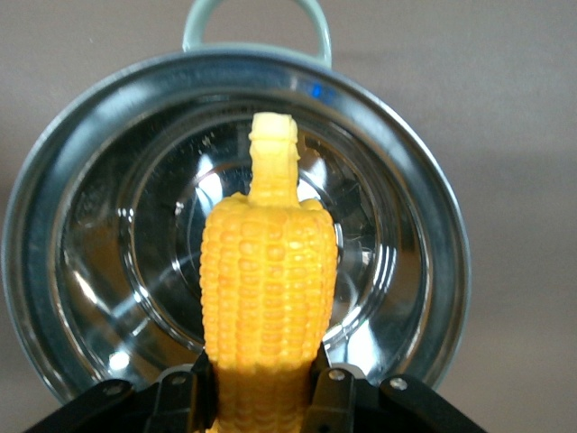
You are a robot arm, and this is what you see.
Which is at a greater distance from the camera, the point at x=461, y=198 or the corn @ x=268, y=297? point at x=461, y=198
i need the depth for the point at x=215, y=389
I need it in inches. 5.1
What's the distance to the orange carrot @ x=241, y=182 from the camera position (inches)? Not found.
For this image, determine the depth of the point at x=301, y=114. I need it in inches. 6.4
